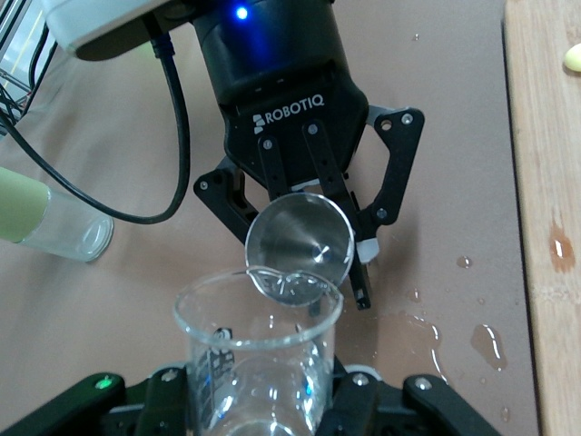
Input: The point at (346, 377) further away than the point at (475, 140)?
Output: no
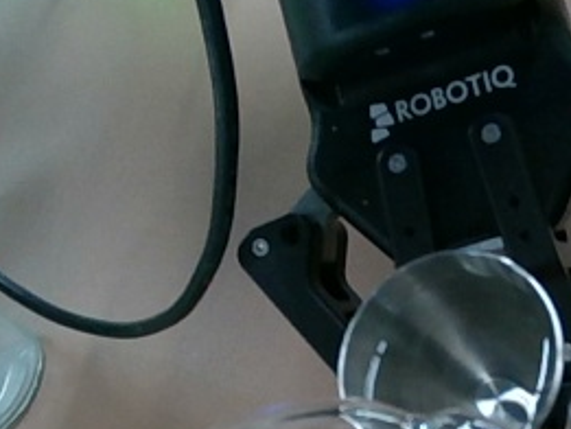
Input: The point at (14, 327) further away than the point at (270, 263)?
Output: yes
